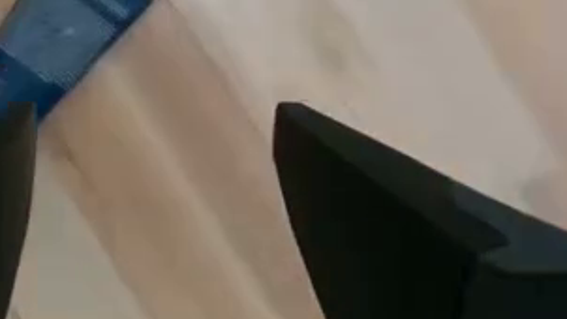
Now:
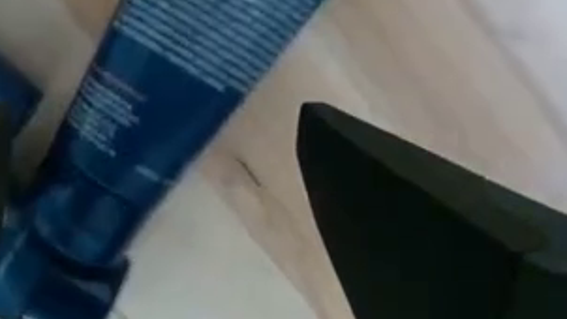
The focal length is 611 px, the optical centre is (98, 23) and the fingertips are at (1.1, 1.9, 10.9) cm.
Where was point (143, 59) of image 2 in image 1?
[11, 64]
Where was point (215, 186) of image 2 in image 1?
[46, 157]
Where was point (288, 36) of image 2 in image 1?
[94, 57]
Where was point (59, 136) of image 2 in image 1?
out of view
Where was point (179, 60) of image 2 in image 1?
[30, 66]
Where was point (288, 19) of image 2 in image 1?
[94, 47]
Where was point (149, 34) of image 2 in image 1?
[13, 49]
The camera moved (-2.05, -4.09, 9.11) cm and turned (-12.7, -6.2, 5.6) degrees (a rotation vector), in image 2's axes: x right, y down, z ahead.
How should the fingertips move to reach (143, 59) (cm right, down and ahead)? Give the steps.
Same point in image 1: (11, 64)
Lens distortion: small
Without the rotation = (11, 64) rotated by (12.7, 6.2, -5.6) degrees = (75, -67)
Parallax in y = -67 - 59 = -126 px
Pixels from centre = -67 - 23 = -90 px
Depth = (focal length * move down - pixels from centre * move ahead) / parallax = (611 * (-4.09) - (-90) * 9.11) / (-126) = (-2498.99 - (-819.9)) / (-126) = -1679.09 / (-126) = 13.3 cm
Right of the camera = (x - centre x) * depth / focal length = (143 - 98) * 13.3 / 611 = 1.0 cm
Down from the camera = (y - centre y) * depth / focal length = (59 - 23) * 13.3 / 611 = 0.8 cm
Offset = (right, down, depth) - fingertips = (1.0, 0.8, 13.3) - (1.1, 1.9, 10.9) = (-0.1, -1.1, 2.4) cm
Between the fingers? no
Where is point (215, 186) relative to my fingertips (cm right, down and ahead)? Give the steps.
Same point in image 1: (46, 157)
Lens distortion: small
Without the rotation = (46, 157) rotated by (12.7, 6.2, -5.6) degrees = (119, 20)
Parallax in y = 20 - 186 = -166 px
Pixels from centre = 20 - 23 = -3 px
Depth = (focal length * move down - pixels from centre * move ahead) / parallax = (611 * (-4.09) - (-3) * 9.11) / (-166) = (-2498.99 - (-27.33)) / (-166) = -2471.66 / (-166) = 14.9 cm
Right of the camera = (x - centre x) * depth / focal length = (215 - 98) * 14.9 / 611 = 2.9 cm
Down from the camera = (y - centre y) * depth / focal length = (186 - 23) * 14.9 / 611 = 4.0 cm
Offset = (right, down, depth) - fingertips = (2.9, 4.0, 14.9) - (1.1, 1.9, 10.9) = (1.8, 2.1, 4.0) cm
Between the fingers? no
